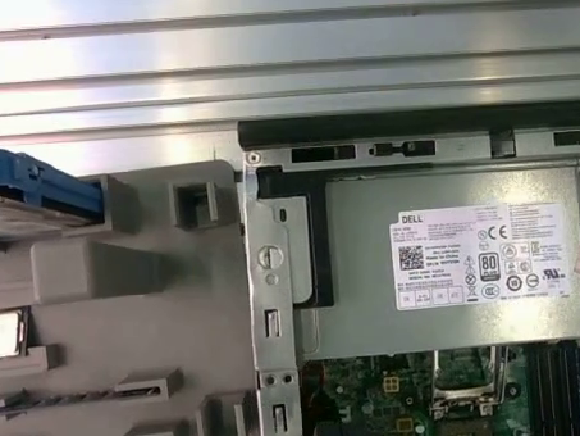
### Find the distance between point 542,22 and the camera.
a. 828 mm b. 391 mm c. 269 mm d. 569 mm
b.

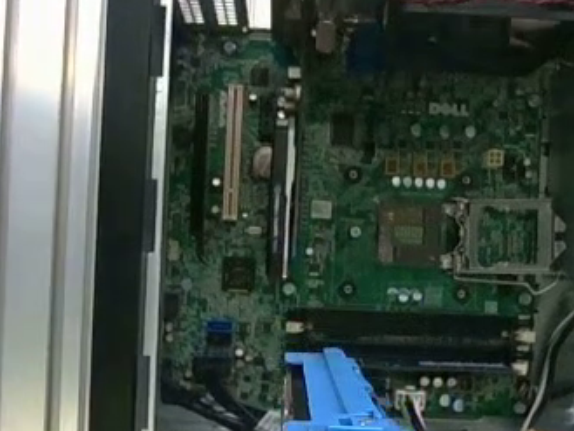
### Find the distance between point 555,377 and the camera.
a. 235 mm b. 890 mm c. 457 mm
c.

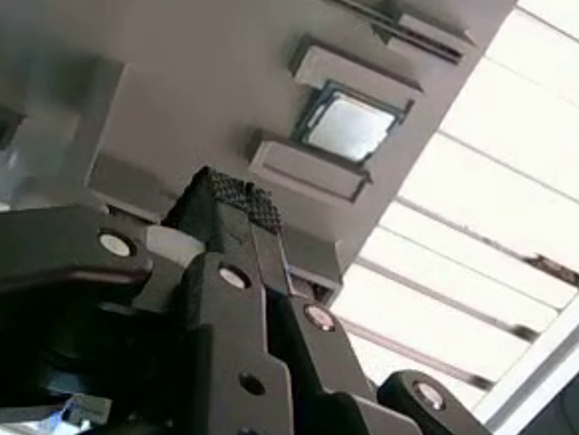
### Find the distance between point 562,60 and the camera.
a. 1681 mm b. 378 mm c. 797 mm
b.

